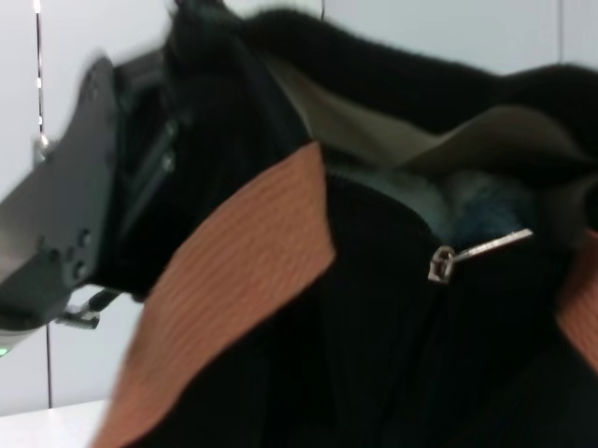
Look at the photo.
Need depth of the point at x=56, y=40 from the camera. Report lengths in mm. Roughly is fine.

724mm.

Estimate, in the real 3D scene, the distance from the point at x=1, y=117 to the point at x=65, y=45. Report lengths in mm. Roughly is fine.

Roughly 122mm.

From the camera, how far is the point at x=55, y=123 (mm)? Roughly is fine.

Roughly 728mm from the viewpoint.

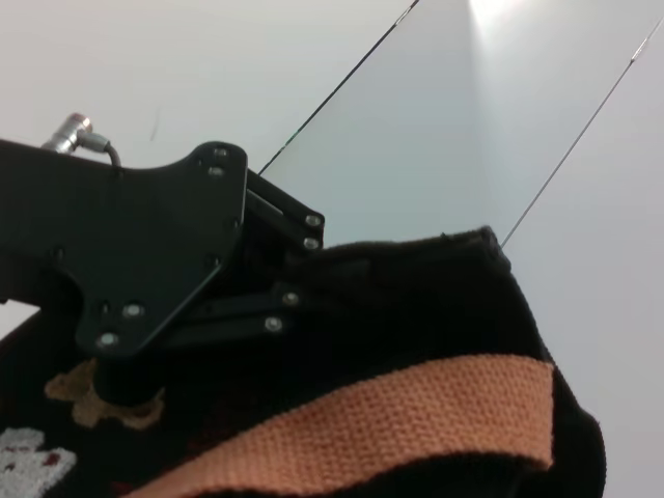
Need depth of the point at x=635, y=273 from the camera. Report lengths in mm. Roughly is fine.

649mm.

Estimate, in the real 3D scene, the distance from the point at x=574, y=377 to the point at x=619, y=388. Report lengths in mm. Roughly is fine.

Roughly 40mm.

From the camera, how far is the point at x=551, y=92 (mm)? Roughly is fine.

Roughly 834mm from the viewpoint.

